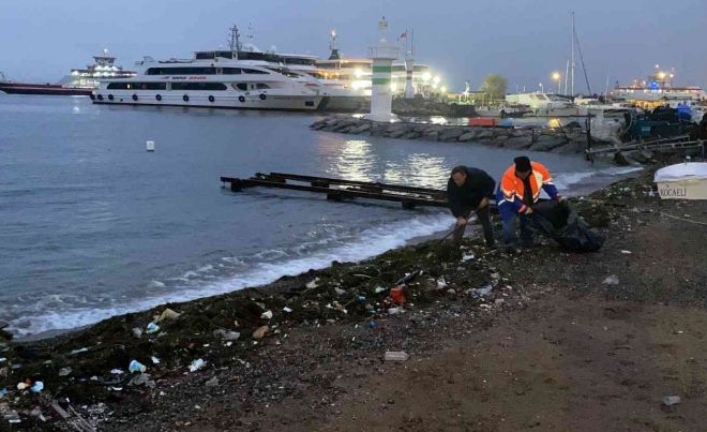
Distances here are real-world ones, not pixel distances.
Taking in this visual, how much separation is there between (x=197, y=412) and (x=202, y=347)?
1267 mm

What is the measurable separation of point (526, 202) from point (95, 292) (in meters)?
6.34

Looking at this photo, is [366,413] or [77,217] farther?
[77,217]

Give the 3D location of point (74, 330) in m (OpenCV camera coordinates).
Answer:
(-3.25, 1.33, 7.20)

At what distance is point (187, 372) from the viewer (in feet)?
16.6

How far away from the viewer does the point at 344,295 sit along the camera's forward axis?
279 inches

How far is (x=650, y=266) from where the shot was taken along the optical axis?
26.1 ft

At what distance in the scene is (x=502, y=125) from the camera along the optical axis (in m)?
44.1

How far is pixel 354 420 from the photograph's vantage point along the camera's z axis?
4171mm

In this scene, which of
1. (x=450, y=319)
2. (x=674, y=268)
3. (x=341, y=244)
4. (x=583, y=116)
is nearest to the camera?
(x=450, y=319)

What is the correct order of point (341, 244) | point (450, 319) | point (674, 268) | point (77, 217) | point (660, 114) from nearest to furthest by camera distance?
point (450, 319), point (674, 268), point (341, 244), point (77, 217), point (660, 114)

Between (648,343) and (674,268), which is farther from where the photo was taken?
(674,268)

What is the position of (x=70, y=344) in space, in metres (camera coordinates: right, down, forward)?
(-2.75, 1.25, 6.01)

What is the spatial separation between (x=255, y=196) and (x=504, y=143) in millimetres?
22666

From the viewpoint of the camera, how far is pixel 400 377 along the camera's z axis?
191 inches

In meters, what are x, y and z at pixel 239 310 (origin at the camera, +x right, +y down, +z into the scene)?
(-1.18, 0.98, 6.40)

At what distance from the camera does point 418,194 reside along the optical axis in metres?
17.3

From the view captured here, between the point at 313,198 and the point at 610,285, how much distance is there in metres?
11.6

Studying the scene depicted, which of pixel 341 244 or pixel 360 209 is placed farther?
pixel 360 209

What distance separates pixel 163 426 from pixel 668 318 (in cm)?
479

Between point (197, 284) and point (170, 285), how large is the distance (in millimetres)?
397

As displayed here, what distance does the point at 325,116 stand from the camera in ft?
257

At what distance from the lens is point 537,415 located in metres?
4.21
